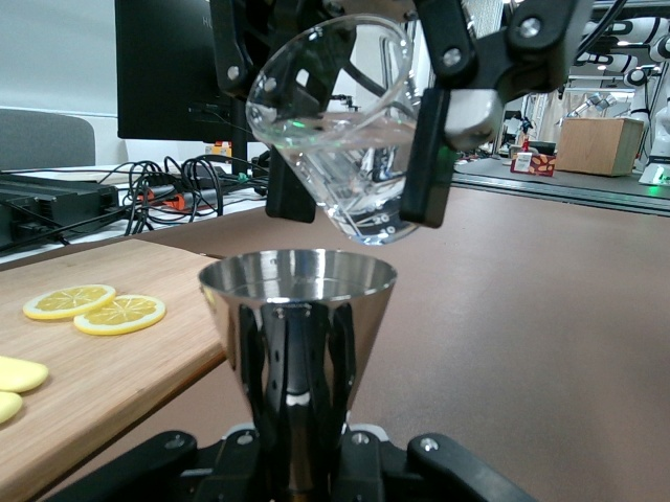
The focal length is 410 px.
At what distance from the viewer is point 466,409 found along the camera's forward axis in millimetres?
250

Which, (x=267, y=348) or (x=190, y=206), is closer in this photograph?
(x=267, y=348)

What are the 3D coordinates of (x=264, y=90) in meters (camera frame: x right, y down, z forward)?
(-0.029, -0.064, 0.156)

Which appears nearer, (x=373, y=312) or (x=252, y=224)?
(x=373, y=312)

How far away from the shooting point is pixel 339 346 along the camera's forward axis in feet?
0.296

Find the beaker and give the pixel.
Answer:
(340, 126)

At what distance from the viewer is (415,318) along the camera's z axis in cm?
36.9

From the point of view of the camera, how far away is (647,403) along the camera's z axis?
27.0 cm

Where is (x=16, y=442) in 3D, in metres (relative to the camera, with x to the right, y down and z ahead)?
(-0.142, 0.083, 0.178)

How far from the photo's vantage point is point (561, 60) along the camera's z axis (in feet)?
0.400

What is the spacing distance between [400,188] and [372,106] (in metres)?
0.032

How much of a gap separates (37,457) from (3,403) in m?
0.038

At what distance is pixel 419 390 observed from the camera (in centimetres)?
26.5

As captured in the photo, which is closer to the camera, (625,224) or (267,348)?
(267,348)

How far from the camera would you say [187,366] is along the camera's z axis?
25.0cm

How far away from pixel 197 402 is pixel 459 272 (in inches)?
14.08

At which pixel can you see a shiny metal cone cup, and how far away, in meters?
(298, 303), 0.084 meters

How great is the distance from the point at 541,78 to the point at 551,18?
18 millimetres

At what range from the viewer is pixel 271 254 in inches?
5.05
